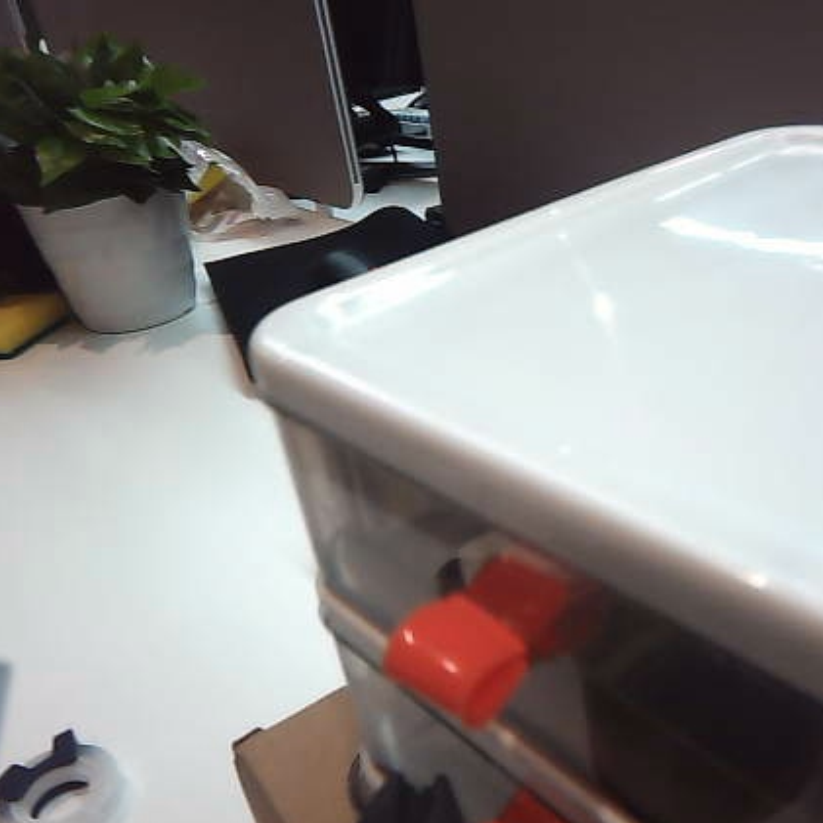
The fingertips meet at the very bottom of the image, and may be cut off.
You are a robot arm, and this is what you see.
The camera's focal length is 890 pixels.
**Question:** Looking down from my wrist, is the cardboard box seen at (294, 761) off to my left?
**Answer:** yes

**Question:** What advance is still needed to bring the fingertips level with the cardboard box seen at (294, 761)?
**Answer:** That'd be 12.3cm.

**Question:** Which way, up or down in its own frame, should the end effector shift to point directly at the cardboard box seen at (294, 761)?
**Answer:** Go down.

